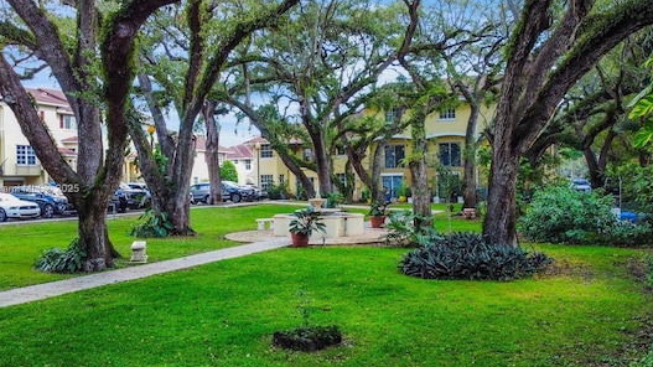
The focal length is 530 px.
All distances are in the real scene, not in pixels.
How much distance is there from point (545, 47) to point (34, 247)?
12828 mm

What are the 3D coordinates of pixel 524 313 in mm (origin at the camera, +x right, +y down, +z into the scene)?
(2494, 1630, 6690)

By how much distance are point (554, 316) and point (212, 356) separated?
164 inches

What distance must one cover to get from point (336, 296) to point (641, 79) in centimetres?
1340

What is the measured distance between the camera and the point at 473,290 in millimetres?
8100

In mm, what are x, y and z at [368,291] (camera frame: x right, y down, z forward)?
(636, 1639, 7994)

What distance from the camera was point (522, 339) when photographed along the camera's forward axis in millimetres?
5616

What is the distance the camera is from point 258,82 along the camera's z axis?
22270 mm

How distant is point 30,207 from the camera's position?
23.4 m

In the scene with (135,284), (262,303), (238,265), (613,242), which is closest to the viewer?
(262,303)

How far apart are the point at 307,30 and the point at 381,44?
347cm

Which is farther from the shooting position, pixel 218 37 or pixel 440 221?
pixel 440 221

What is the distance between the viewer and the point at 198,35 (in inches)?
527

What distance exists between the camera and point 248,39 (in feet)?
52.5

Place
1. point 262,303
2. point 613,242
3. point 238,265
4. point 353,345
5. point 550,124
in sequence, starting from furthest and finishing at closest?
point 550,124 → point 613,242 → point 238,265 → point 262,303 → point 353,345

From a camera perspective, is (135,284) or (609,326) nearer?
(609,326)

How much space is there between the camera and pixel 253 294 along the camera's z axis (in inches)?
306

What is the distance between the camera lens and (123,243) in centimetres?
1408

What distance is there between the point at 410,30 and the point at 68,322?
41.6ft

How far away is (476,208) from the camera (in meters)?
21.3

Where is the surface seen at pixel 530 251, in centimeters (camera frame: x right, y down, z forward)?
(442, 146, 1151)

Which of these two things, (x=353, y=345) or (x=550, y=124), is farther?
(x=550, y=124)

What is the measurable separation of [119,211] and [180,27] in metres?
13.3
